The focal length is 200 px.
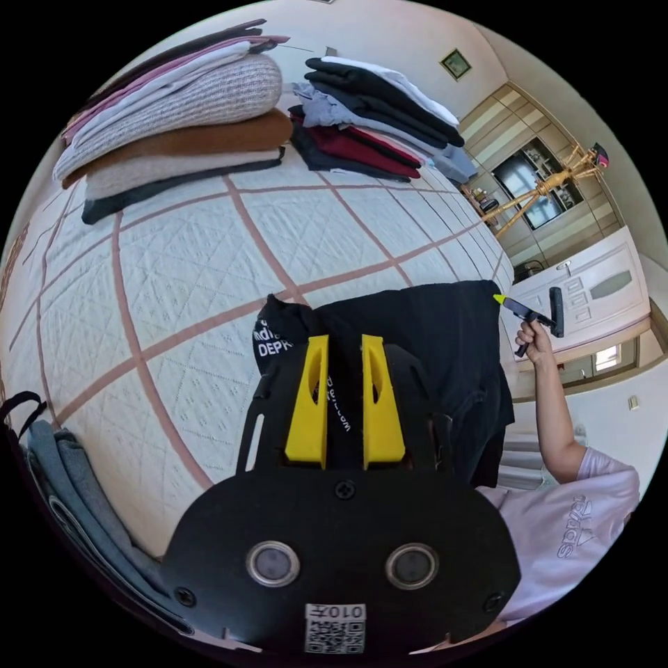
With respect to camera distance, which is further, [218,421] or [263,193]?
[263,193]

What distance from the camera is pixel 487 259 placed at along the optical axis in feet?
1.80

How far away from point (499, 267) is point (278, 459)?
3.124ft

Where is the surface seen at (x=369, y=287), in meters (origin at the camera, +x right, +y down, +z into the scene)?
(0.046, -0.073, 0.257)

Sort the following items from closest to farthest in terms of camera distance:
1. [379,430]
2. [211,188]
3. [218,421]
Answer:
1. [379,430]
2. [218,421]
3. [211,188]

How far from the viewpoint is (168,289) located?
157 mm

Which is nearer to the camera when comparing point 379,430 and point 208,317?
point 379,430

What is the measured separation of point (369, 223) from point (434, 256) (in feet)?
0.54

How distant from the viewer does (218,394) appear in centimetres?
15.5

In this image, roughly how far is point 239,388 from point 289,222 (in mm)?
223

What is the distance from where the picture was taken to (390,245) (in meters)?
0.31

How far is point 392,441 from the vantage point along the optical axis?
65 mm

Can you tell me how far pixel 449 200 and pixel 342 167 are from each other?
0.54m

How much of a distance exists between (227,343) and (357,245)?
22.4cm

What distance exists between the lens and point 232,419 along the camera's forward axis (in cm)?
15.3

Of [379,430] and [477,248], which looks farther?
[477,248]

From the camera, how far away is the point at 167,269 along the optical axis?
0.522 feet

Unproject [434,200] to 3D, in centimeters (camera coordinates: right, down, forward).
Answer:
(32.9, -47.2, 50.2)

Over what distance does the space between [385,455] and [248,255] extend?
0.23 meters

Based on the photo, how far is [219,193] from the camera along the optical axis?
0.671 feet

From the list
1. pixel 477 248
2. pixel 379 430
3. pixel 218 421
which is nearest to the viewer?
pixel 379 430

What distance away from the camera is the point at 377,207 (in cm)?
33.6

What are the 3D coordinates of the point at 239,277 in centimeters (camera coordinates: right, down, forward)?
(-10.6, -7.0, 19.3)
